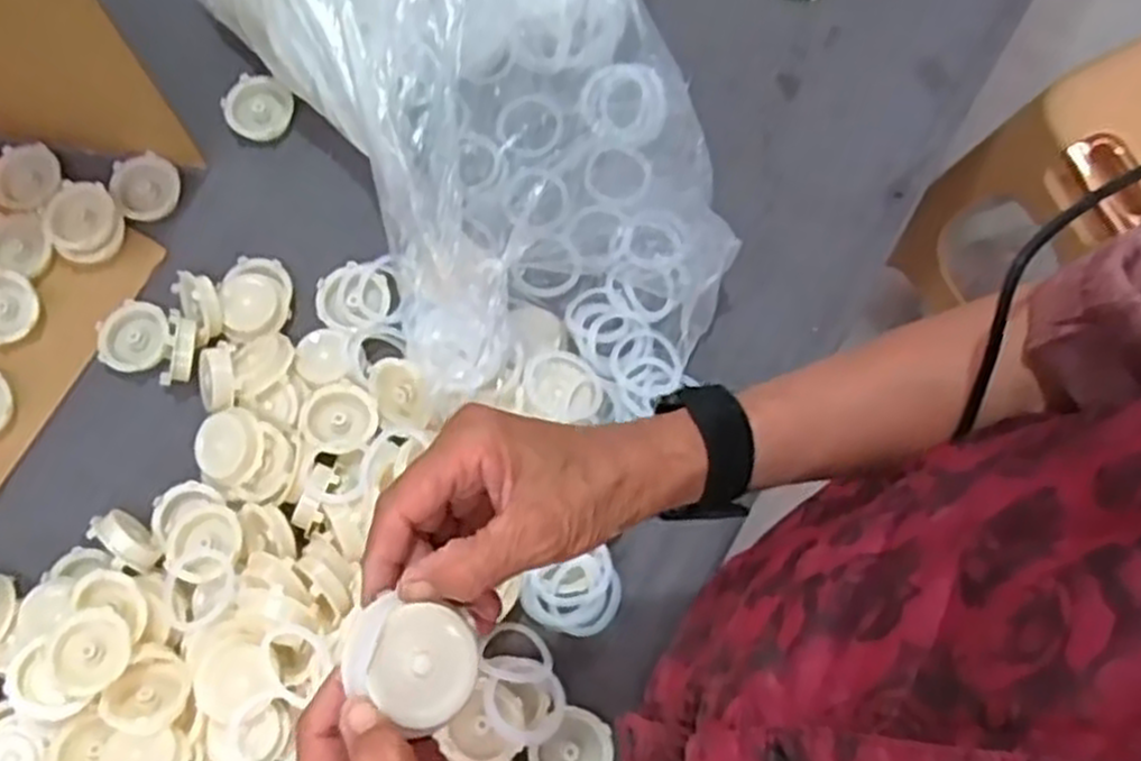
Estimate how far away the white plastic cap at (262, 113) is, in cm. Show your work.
Edge pixels: (220, 106), (295, 106)
Actual span ≈ 6.5 cm
Span in pixels = 295 - 220 = 75 px
Focal length ≈ 880 px
Distance = focal length * actual span / span in pixels = 880 * 6.5 / 75 = 76.3 cm
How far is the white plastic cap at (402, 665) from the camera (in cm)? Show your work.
Edge pixels: (410, 602), (410, 737)
Actual span ≈ 5.5 cm
Span in pixels = 737 - 602 = 135 px
Distance = focal length * actual span / span in pixels = 880 * 5.5 / 135 = 35.9 cm
